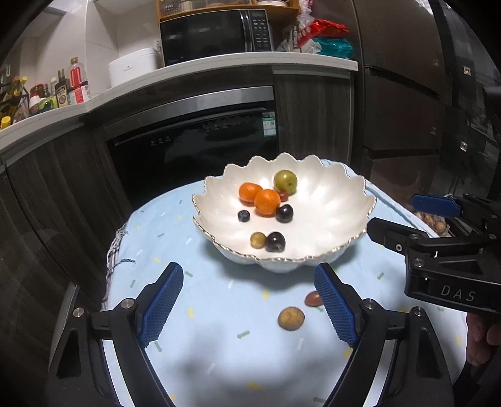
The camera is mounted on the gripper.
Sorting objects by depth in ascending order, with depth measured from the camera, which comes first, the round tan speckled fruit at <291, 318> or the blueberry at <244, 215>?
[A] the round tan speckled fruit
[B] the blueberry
[A] the round tan speckled fruit
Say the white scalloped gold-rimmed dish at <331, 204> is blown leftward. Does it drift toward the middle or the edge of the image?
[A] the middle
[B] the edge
[A] the middle
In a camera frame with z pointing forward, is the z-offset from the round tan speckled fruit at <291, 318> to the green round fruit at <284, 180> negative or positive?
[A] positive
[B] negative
[A] positive
